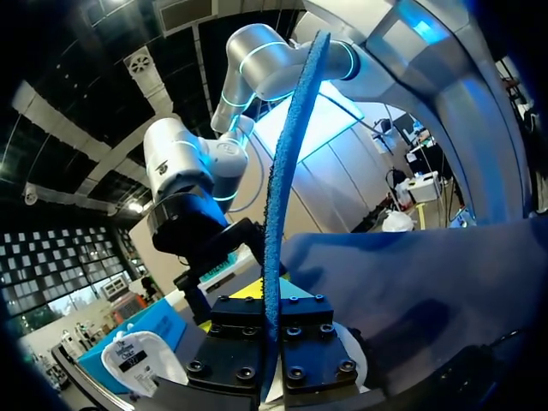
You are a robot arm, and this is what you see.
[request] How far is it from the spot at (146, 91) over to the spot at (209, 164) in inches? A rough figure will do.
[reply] 220 in.
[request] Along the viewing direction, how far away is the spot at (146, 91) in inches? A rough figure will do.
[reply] 130 in.
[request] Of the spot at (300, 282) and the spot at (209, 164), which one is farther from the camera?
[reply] The spot at (300, 282).
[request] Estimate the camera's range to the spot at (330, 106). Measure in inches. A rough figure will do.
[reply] 62 in.
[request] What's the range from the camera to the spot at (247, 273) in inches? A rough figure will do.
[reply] 32 in.
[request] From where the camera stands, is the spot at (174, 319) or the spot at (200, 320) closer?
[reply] The spot at (200, 320).
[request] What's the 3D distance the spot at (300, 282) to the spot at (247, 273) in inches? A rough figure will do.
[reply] 18 in.
